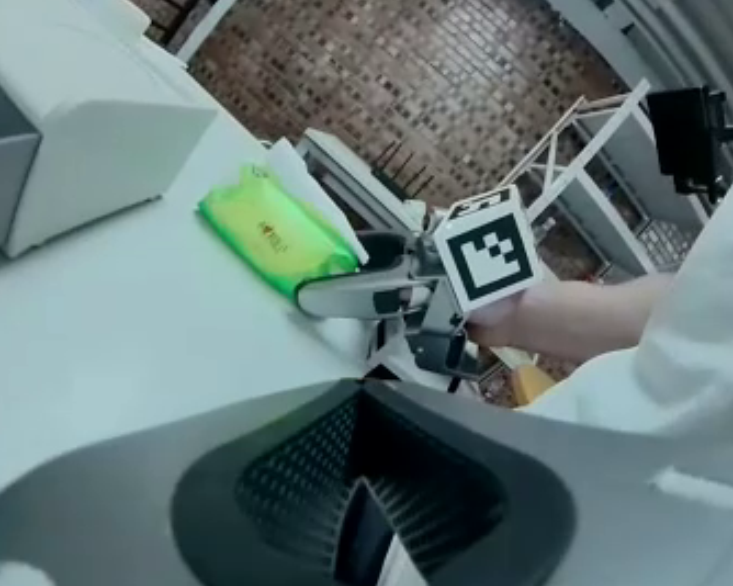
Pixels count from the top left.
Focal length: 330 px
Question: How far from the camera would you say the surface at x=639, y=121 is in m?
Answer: Around 1.11 meters

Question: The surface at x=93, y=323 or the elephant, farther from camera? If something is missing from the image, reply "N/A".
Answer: N/A

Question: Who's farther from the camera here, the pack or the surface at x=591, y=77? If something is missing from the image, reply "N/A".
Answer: The surface at x=591, y=77

